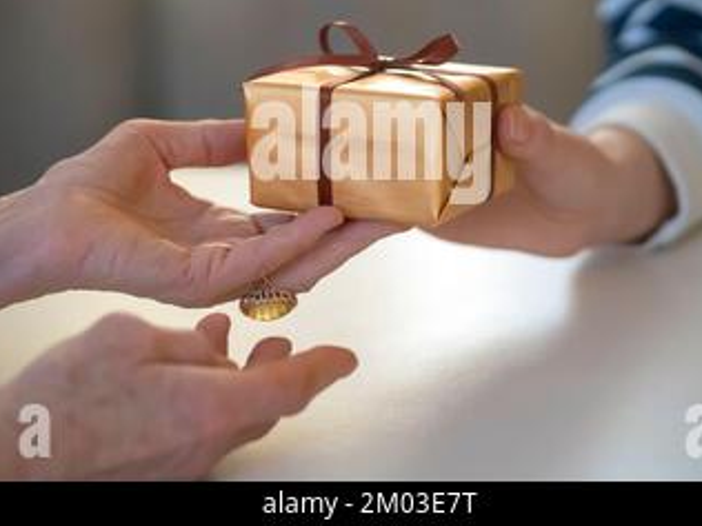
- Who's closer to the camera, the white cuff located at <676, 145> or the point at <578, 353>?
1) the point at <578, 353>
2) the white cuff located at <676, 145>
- 1)
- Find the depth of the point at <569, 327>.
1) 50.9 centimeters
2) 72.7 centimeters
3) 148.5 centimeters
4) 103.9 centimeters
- 2)
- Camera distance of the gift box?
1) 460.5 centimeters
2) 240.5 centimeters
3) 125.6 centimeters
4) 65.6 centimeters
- 4)
